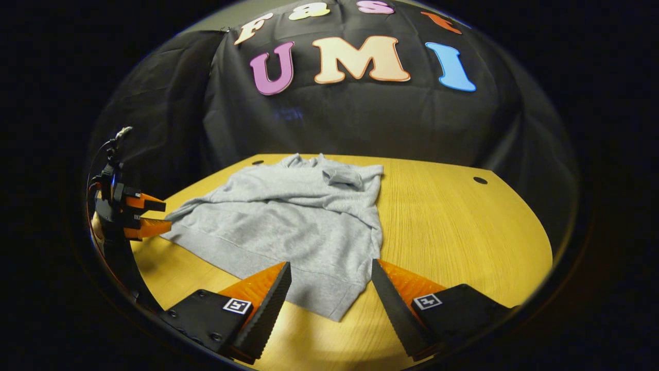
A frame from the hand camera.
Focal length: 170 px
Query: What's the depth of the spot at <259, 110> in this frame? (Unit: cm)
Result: ~65.9 centimeters
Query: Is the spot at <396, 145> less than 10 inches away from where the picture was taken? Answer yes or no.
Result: no
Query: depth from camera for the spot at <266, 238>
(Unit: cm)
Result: ~24.3 centimeters
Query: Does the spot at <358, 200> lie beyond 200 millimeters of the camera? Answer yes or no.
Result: yes
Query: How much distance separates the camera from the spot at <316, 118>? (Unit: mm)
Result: ~617 millimeters
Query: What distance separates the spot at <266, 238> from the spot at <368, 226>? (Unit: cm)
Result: ~16.7 centimeters
